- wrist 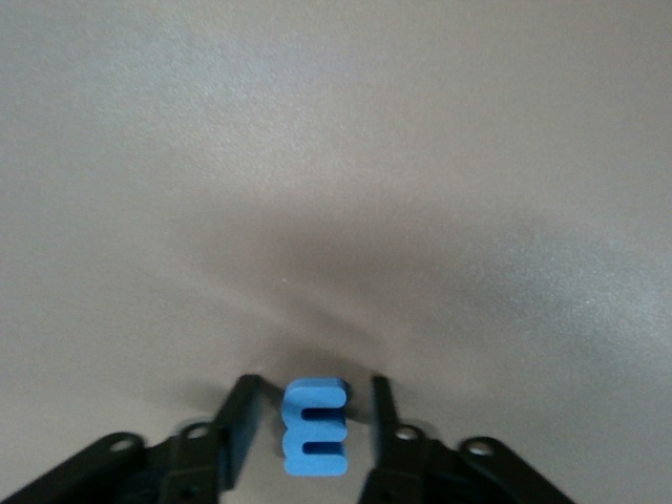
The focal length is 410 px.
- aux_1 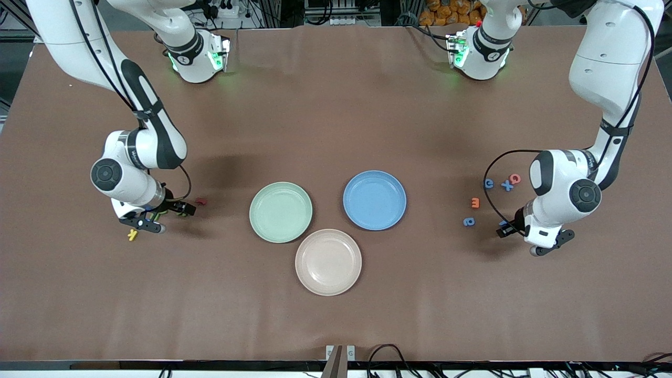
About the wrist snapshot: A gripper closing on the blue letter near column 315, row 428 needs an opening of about 0.9 inches.
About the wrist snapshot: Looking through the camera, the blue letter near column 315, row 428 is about 5.9 inches away.
